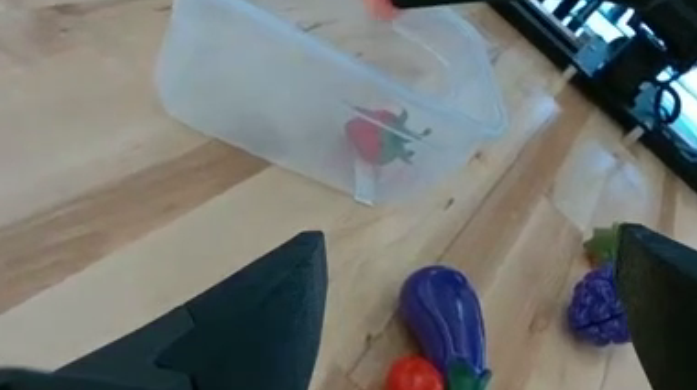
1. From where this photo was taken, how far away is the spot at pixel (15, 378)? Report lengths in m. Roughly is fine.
0.04
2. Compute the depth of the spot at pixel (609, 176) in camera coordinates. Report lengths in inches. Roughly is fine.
22
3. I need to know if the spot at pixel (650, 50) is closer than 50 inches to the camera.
Yes.
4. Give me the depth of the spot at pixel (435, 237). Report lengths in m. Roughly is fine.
0.35
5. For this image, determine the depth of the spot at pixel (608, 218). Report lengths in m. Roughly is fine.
0.50
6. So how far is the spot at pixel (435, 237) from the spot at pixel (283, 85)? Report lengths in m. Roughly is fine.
0.14
